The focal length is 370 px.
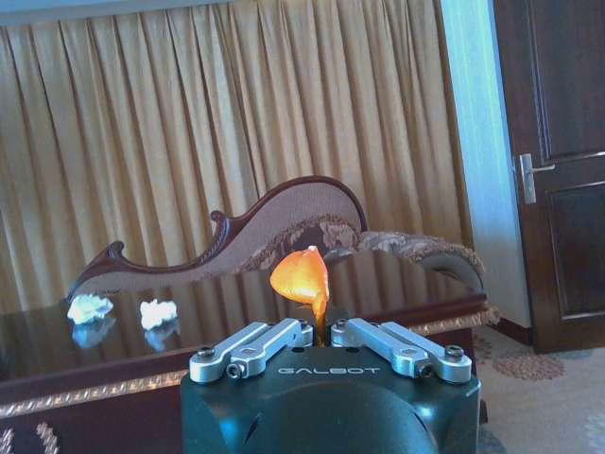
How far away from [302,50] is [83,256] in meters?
2.035

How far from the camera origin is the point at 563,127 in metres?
1.701

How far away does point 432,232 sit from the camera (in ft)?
8.739

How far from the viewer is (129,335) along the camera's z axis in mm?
523

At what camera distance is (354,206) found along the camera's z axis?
2.046 meters

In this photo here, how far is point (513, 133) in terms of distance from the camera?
1.738 m

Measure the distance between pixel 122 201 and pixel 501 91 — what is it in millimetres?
2305

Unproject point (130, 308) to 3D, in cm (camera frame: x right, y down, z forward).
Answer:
(-30.7, 14.5, 67.0)

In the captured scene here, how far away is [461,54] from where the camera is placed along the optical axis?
206.9 centimetres

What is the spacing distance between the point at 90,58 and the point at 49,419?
8.430ft

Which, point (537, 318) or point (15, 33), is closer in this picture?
point (537, 318)

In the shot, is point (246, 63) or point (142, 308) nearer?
point (142, 308)

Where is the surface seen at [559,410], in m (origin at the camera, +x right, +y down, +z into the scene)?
(0.988, 0.693, 1.396)

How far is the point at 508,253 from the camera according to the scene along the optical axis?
6.394 feet

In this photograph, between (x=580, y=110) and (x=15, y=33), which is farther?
(x=15, y=33)

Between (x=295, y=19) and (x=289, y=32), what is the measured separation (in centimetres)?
9.9

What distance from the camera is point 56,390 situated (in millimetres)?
426

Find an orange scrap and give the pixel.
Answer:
(301,274)
